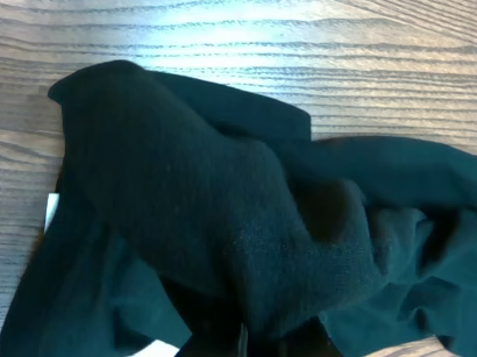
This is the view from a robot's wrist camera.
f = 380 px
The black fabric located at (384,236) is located 9.1 inches from the end effector's fingertips.
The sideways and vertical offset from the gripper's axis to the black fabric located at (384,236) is 3.8 inches to the right and 4.9 inches down.
